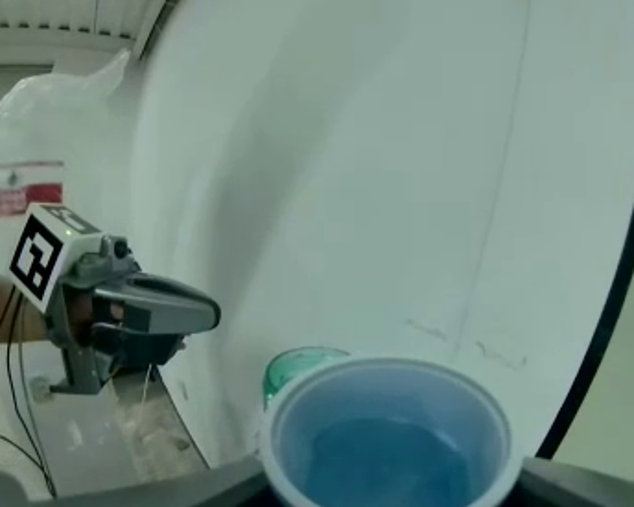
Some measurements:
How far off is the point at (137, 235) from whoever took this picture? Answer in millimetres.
Around 1543 mm.
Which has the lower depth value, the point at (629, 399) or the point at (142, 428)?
The point at (629, 399) is closer.
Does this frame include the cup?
Yes
